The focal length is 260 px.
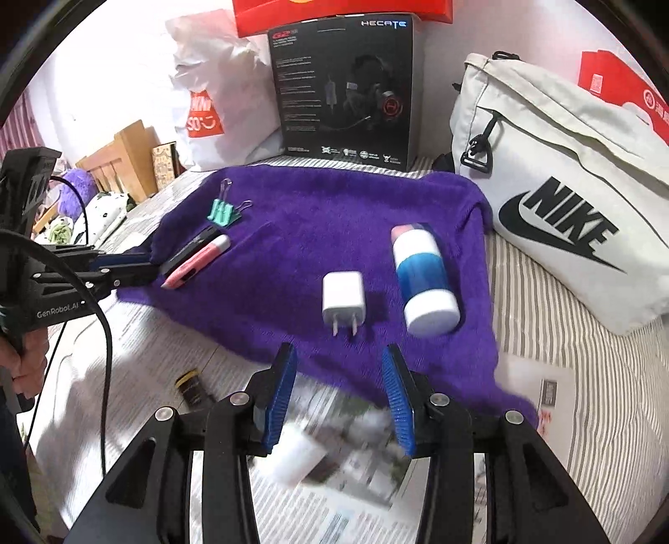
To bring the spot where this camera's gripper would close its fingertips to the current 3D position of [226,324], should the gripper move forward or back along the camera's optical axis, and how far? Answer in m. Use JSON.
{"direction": "forward", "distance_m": 0.022}

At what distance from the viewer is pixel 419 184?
9.65 inches

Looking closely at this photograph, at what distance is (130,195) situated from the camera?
2.738ft

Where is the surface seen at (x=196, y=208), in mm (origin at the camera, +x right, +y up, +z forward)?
(-180, 96, 277)

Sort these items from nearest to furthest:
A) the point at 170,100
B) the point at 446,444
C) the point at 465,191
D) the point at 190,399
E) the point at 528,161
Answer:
the point at 446,444 < the point at 190,399 < the point at 528,161 < the point at 465,191 < the point at 170,100

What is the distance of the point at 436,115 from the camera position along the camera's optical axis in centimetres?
31.9

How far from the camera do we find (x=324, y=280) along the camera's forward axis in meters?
0.178

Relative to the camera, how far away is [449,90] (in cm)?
27.0

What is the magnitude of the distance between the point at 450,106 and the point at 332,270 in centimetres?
31.6

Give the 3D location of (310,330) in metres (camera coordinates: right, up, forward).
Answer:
(-0.021, -0.033, 0.180)

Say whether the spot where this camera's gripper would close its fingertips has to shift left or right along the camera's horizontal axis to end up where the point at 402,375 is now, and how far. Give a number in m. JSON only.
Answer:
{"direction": "right", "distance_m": 0.022}

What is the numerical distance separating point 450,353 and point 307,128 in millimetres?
365

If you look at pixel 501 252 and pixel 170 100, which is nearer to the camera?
pixel 501 252

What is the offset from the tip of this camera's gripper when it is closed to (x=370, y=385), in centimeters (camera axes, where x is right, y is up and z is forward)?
(1.7, -2.4, 1.8)

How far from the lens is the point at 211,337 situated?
0.588ft

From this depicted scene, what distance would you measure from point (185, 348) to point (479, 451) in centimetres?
20.9

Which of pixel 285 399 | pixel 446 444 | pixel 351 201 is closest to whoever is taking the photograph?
pixel 446 444

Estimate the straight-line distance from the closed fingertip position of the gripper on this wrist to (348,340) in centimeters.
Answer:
4.4

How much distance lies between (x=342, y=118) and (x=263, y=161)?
0.534 ft

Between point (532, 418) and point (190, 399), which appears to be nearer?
point (532, 418)

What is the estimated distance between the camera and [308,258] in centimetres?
22.6

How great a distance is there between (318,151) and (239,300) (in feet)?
0.936

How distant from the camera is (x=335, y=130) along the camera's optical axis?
0.330 metres

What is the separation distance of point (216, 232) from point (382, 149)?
0.811 ft

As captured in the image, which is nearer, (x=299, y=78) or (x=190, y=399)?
(x=190, y=399)

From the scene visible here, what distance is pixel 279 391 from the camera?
84 millimetres

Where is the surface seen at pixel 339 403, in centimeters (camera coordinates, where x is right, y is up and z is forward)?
(0.0, -7.5, 15.1)
